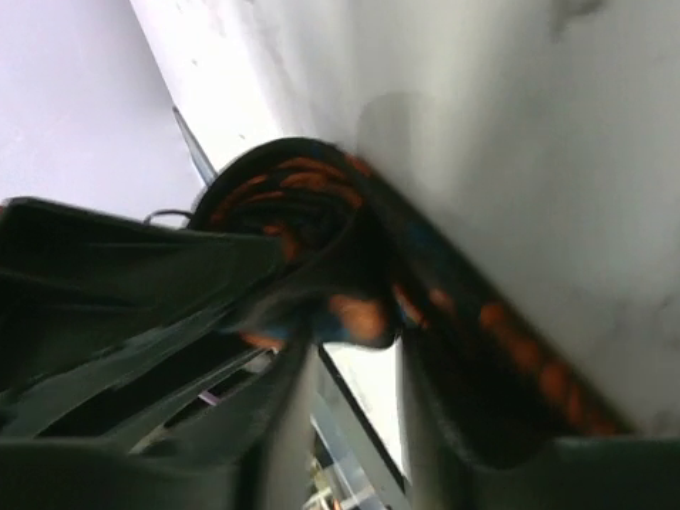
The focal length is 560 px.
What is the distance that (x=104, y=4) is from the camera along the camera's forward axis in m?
0.66

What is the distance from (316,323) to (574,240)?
0.275 feet

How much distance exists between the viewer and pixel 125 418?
0.15 metres

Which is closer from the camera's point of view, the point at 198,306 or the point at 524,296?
the point at 524,296

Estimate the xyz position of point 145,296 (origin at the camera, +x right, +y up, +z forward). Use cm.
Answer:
(-5.2, -1.1, 15.1)

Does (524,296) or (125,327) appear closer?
(524,296)

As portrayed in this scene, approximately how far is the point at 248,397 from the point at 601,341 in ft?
0.19

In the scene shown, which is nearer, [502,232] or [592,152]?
[592,152]

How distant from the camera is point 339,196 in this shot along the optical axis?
0.15 m

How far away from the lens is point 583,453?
33 mm

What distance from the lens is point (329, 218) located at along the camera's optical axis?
0.509ft

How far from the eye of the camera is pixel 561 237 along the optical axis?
78mm

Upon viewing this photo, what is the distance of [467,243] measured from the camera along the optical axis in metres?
0.11

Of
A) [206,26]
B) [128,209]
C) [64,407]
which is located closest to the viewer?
[64,407]

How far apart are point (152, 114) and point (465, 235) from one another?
73.5 cm

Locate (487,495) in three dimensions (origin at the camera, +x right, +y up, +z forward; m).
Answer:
(0.012, -0.020, 0.045)

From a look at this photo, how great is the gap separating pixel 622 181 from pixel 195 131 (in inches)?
21.95

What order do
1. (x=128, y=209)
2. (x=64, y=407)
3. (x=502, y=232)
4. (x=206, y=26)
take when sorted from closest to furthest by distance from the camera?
(x=502, y=232), (x=64, y=407), (x=206, y=26), (x=128, y=209)

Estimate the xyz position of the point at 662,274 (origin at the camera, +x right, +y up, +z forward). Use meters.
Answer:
(0.037, -0.002, 0.063)

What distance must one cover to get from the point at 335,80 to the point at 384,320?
0.202 feet

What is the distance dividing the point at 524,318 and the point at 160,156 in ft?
2.54

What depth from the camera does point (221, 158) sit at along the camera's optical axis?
45.9cm

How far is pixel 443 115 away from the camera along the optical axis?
3.69 inches
